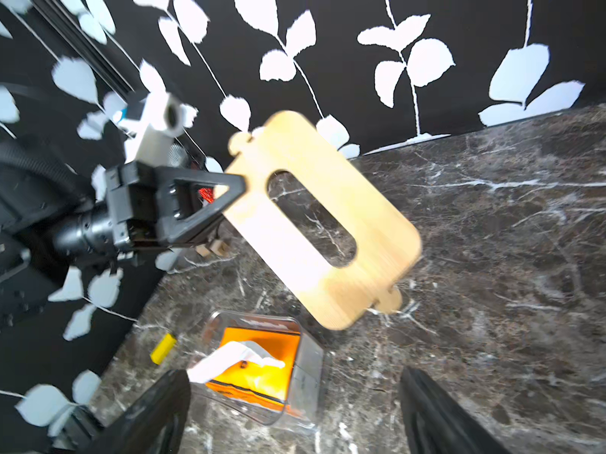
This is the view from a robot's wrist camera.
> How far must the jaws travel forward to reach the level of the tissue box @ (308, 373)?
17.4 cm
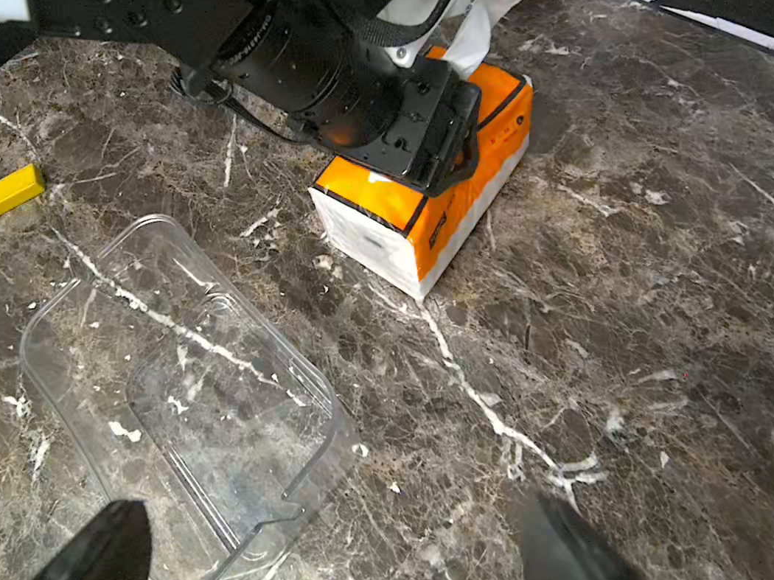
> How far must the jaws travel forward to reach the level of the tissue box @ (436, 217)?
24.1 cm
